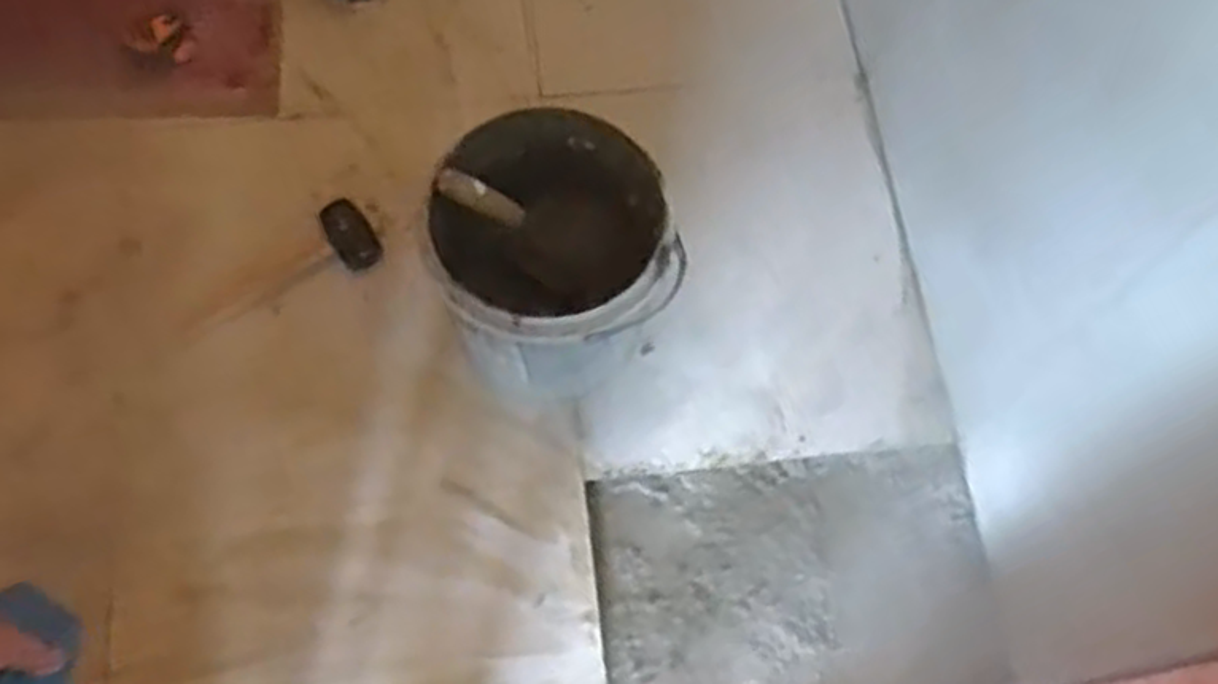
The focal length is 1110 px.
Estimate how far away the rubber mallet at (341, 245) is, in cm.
151.9
